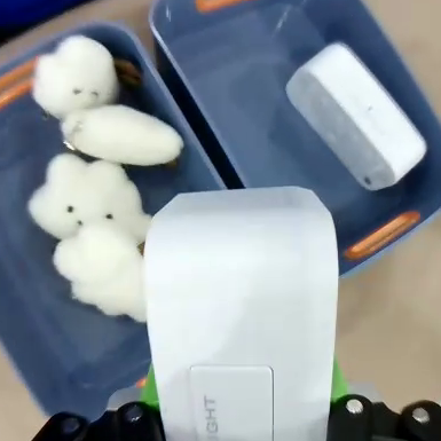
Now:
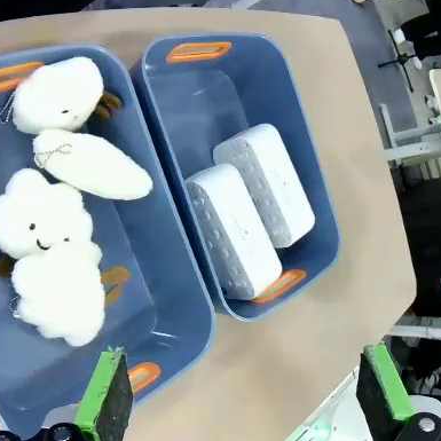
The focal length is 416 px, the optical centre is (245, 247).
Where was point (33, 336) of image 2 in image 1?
[98, 315]
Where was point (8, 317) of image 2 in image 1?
[70, 300]
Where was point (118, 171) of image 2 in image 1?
[141, 135]
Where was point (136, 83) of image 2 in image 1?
[151, 48]
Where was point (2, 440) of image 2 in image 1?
on the gripper
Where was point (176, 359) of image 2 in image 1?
hidden
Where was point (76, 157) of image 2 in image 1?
[92, 131]
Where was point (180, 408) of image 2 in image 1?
hidden
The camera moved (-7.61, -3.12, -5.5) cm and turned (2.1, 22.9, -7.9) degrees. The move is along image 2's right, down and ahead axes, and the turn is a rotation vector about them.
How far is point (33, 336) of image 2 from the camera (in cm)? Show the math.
In image 1: (98, 315)
Lens distortion: too large to triangulate
Estimated depth ≈ 32.1 cm
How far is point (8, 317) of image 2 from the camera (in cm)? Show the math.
In image 1: (70, 300)
Lens distortion: too large to triangulate
Estimated depth ≈ 30.8 cm
